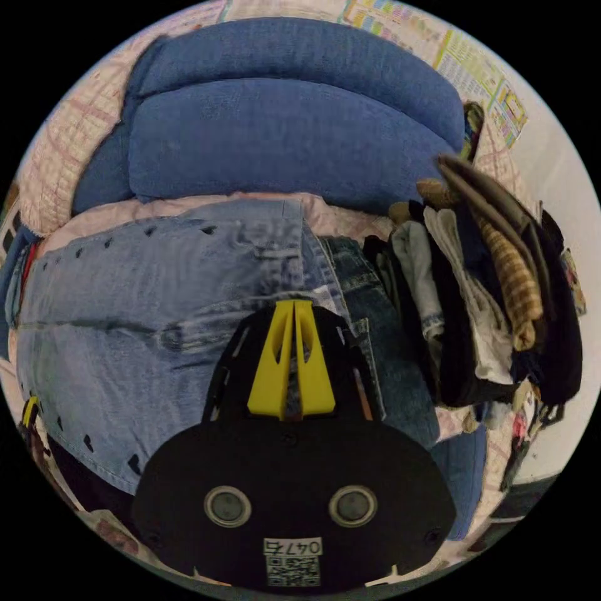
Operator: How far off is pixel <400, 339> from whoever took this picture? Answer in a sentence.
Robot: The camera's distance to pixel <400, 339> comes out to 46.1 cm.
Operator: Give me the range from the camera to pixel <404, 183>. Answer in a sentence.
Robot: Relative to the camera, pixel <404, 183> sits at a depth of 72.4 cm.
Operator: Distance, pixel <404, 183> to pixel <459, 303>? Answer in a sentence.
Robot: In the real scene, pixel <404, 183> and pixel <459, 303> are separated by 82.1 cm, point to point.
